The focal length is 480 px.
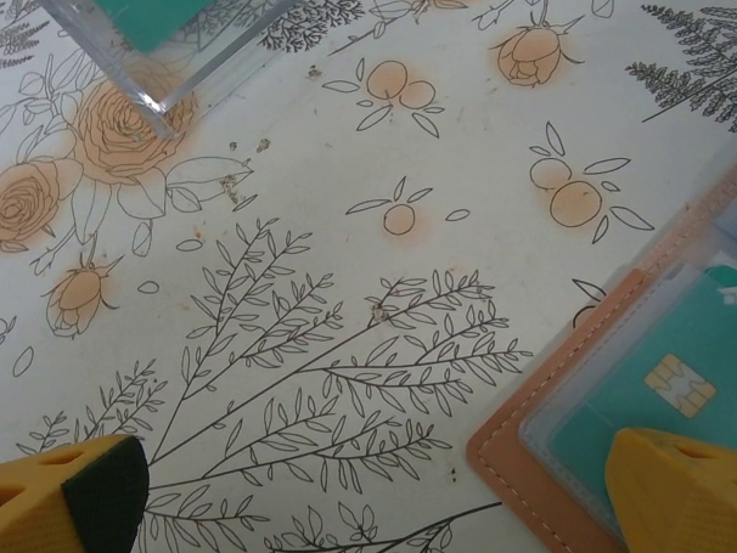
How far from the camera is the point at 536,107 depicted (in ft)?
0.411

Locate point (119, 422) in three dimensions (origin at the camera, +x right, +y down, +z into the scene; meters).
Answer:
(-0.063, 0.037, 0.120)

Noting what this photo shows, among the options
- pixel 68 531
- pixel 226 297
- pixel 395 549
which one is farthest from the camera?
pixel 226 297

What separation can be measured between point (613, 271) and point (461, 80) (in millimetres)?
64

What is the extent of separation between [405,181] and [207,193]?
55 mm

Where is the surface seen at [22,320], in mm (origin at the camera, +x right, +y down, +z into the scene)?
(-97, 12, 132)

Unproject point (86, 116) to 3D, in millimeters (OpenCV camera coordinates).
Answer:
(-88, -50, 148)

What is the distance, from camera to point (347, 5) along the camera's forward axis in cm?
14.3

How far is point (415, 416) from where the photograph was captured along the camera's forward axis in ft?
0.361

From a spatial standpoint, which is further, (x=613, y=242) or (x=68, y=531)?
(x=613, y=242)

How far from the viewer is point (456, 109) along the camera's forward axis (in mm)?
129

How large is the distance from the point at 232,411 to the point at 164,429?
1.8cm

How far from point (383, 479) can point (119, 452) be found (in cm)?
5.5

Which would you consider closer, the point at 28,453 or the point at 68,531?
the point at 68,531

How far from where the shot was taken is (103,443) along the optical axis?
0.283 ft

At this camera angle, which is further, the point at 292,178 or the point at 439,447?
the point at 292,178

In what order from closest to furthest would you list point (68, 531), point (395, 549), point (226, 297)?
point (68, 531) < point (395, 549) < point (226, 297)

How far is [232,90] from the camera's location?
141mm

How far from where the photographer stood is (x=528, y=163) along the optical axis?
0.122 metres

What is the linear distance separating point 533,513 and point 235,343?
0.259 feet

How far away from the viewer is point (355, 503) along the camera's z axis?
0.107 meters

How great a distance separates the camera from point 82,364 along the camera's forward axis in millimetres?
126

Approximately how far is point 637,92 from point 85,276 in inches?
6.14
